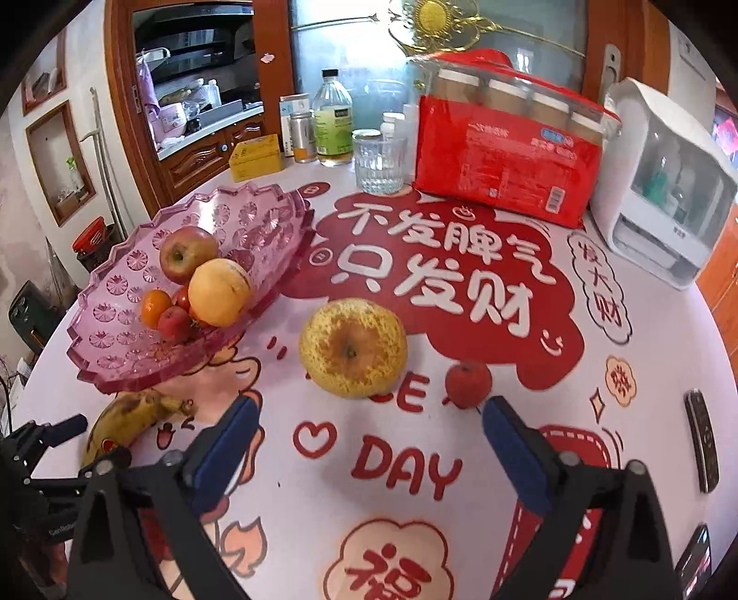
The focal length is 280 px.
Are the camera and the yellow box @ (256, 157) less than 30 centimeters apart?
no
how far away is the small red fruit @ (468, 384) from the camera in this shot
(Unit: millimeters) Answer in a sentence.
The small red fruit @ (468, 384) is at a depth of 174 millimeters.
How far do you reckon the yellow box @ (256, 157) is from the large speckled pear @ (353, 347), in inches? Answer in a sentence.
The vector from the yellow box @ (256, 157) to the large speckled pear @ (353, 347) has a length of 18.7 inches.
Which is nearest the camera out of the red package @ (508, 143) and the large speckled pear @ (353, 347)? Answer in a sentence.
In the comparison between the red package @ (508, 143) and the large speckled pear @ (353, 347), the closer to the camera is the large speckled pear.
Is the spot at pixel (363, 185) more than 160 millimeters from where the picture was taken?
yes
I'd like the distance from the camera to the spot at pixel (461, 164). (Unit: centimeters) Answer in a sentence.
Relative to the camera, the spot at pixel (461, 164) sits at a depth of 33.4 centimeters.
